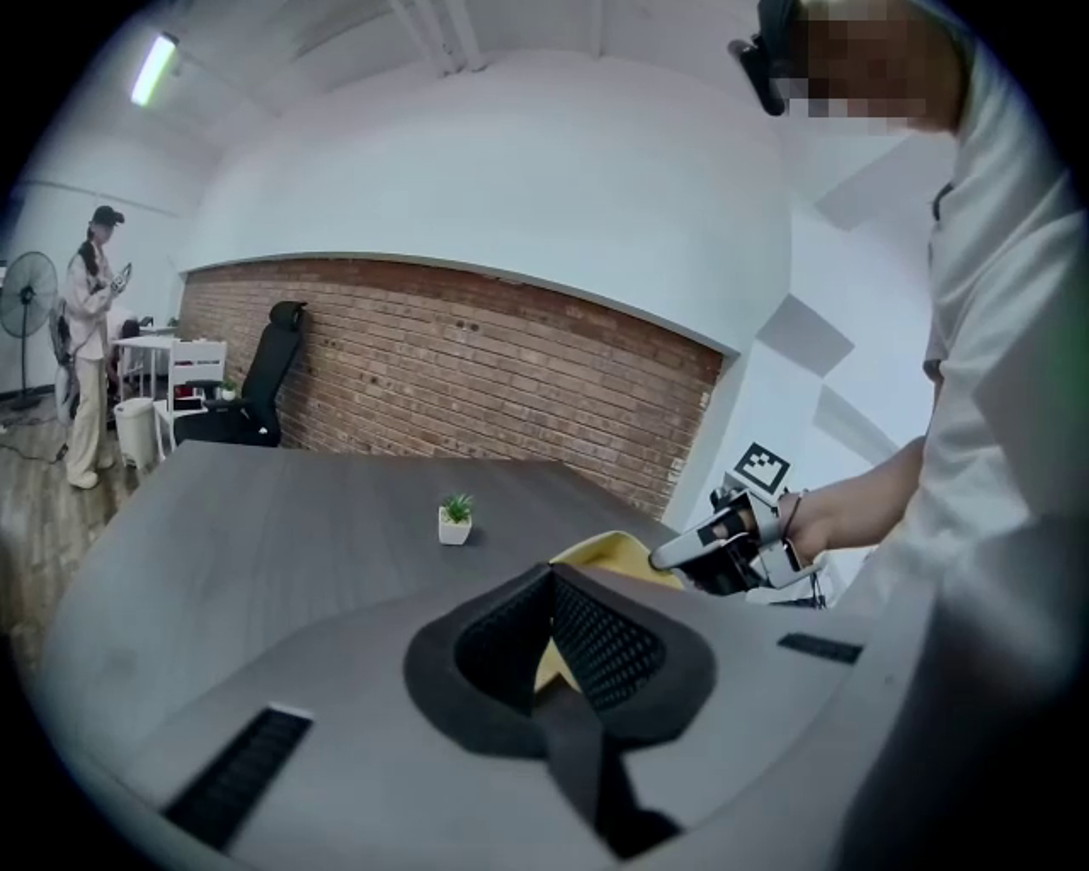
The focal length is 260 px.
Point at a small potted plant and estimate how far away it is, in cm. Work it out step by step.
Pixel: (455, 512)
Edges: (453, 545), (456, 495)
Apparent span = sqrt((456 - 453)^2 + (545 - 495)^2) = 50 px
Physical span ≈ 8.3 cm
Distance from the camera = focal length * physical span / apparent span = 260 * 8.3 / 50 = 43.2 cm
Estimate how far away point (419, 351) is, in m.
1.083
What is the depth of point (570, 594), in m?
0.088
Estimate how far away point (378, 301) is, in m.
1.059
